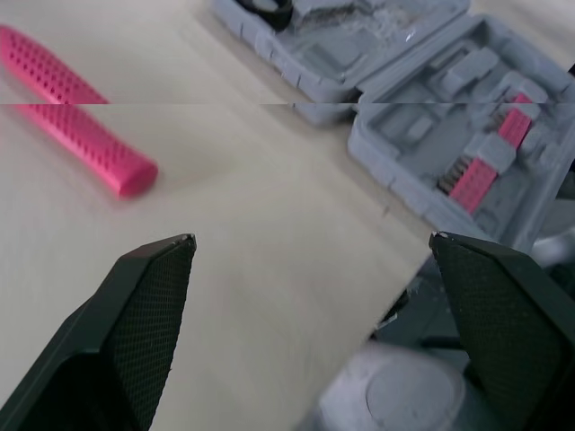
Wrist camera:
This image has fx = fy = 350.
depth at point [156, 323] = 0.074 m
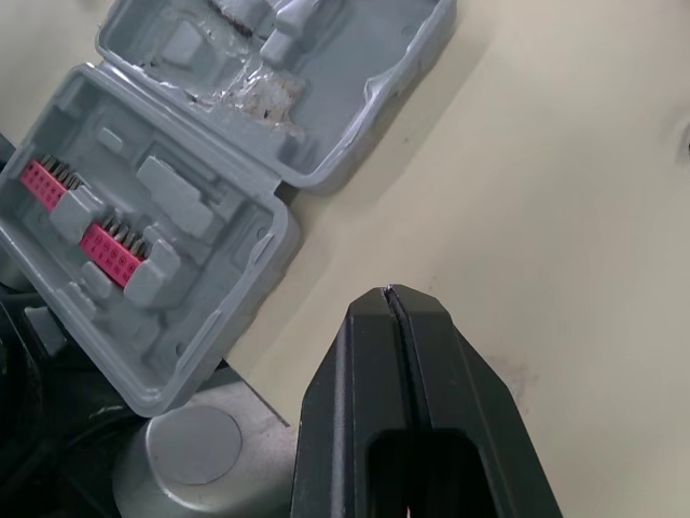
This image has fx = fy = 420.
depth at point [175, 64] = 0.259 m
